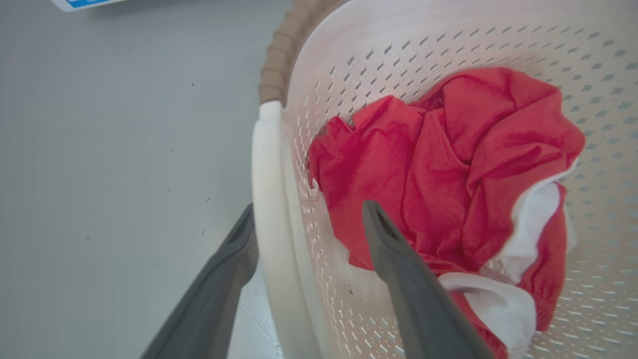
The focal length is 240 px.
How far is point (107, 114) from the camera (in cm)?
21.8
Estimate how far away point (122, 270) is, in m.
0.209
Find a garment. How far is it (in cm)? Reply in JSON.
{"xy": [459, 157], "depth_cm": 17.2}
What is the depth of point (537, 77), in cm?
18.2
